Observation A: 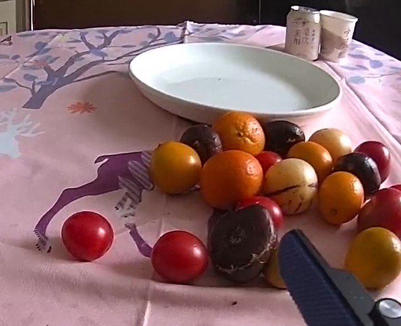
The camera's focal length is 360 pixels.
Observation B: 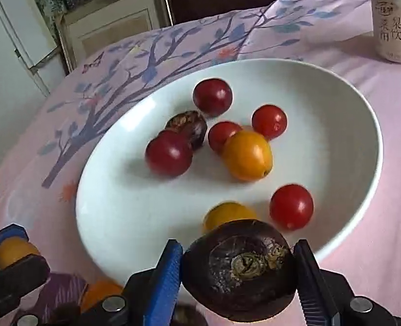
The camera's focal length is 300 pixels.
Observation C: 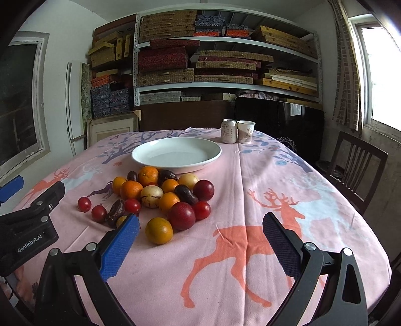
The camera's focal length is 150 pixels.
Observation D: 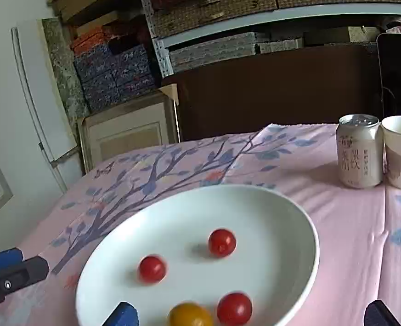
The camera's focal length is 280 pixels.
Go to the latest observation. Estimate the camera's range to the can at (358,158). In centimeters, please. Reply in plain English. The camera is 31.6 cm from the can at (358,158).
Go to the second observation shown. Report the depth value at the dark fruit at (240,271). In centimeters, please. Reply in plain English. The depth is 10.5 cm.
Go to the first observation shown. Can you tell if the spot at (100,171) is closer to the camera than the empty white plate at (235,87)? Yes
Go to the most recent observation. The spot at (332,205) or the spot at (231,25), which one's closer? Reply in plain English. The spot at (332,205), by the look of it.
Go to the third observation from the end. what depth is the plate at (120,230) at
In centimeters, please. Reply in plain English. It's 23.6 cm away.
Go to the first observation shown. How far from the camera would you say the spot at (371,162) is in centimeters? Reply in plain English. Approximately 25.6 cm.
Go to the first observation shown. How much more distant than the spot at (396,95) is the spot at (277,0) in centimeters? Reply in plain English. Looks like 73.8 cm.
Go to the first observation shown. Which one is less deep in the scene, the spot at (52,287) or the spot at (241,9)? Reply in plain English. The spot at (52,287) is nearer.
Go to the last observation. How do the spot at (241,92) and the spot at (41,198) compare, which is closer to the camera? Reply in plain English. Pretty sure it's the spot at (241,92).
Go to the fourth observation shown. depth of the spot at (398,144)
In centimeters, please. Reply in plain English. The spot at (398,144) sits about 27.9 cm away.
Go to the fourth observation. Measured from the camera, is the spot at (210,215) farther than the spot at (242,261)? Yes
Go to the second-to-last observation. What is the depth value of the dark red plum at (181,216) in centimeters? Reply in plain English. It's roughly 20.2 cm from the lens.
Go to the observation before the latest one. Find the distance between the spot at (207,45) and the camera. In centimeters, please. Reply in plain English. The spot at (207,45) sits about 122.0 cm away.
